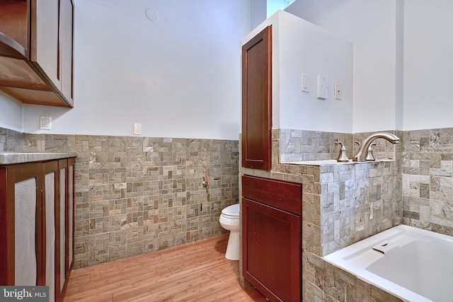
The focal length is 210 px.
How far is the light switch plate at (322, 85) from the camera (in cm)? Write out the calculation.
Endpoints: (322, 75), (322, 99)
Physical size: about 18.8 cm
Apparent size = 99 - 75 = 24 px
Distance = focal length * physical size / apparent size = 210 * 18.8 / 24 = 164.5 cm
